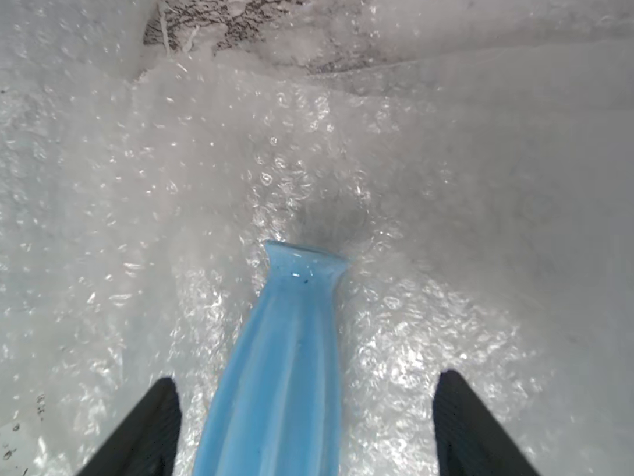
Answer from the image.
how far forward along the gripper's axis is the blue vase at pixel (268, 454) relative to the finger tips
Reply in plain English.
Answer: For the fingertips to be even with the blue vase at pixel (268, 454), the arm must advance 0.011 metres.
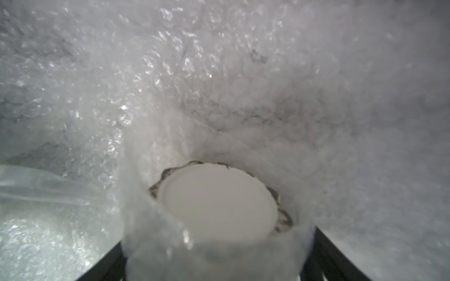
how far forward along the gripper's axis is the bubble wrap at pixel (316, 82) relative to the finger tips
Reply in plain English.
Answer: For the fingertips to be even with the bubble wrap at pixel (316, 82), the arm must advance 0.022 metres.
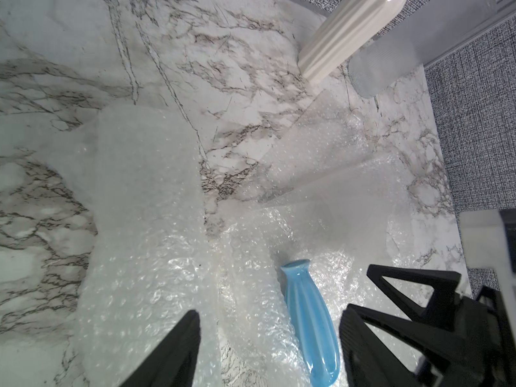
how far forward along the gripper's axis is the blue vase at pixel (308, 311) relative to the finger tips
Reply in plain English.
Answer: For the fingertips to be even with the blue vase at pixel (308, 311), the arm must advance 0.095 metres.
